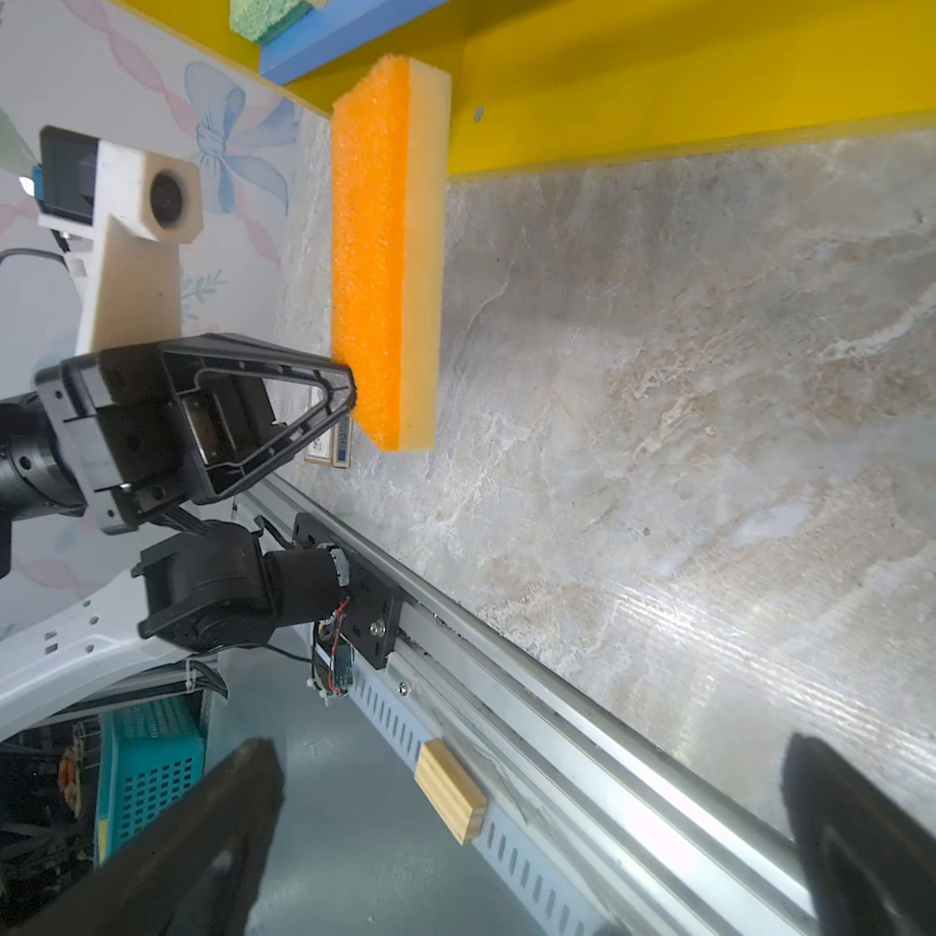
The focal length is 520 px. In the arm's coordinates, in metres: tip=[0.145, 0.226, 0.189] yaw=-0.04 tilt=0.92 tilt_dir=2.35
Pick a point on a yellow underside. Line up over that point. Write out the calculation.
Yellow underside: at (593, 79)
Spot straight below the gripper: (814, 629)
Gap right in the picture ≈ -0.092 m
Gap up in the picture ≈ 0.278 m
Picture right, in the arm's axes = (cos(yaw), sin(yaw)) = (cos(-0.04), sin(-0.04)) = (0.999, -0.040)
Picture up, in the arm's axes = (-sin(yaw), cos(yaw)) = (0.040, 0.999)
Move = gap right · picture right + gap up · picture up = -0.092 · (0.999, -0.040) + 0.278 · (0.040, 0.999) = (-0.081, 0.281) m
Goal = tip + move = (0.145, 0.226) + (-0.081, 0.281) = (0.064, 0.507) m
Length of the move = √((-0.081)² + 0.281²) = 0.292 m
Already lined up (within 0.02 m)? 0.292 ≥ 0.02, so no
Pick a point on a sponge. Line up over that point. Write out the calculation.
Sponge: at (391, 122)
Spot straight below the gripper: (814, 629)
Gap right in the picture ≈ -0.067 m
Gap up in the picture ≈ 0.158 m
Picture right, in the arm's axes = (cos(yaw), sin(yaw)) = (cos(-0.04), sin(-0.04)) = (0.999, -0.040)
Picture up, in the arm's axes = (-sin(yaw), cos(yaw)) = (0.040, 0.999)
Move = gap right · picture right + gap up · picture up = -0.067 · (0.999, -0.040) + 0.158 · (0.040, 0.999) = (-0.061, 0.161) m
Goal = tip + move = (0.145, 0.226) + (-0.061, 0.161) = (0.084, 0.387) m
Length of the move = √((-0.061)² + 0.161²) = 0.172 m
Already lined up (within 0.02 m)? 0.172 ≥ 0.02, so no
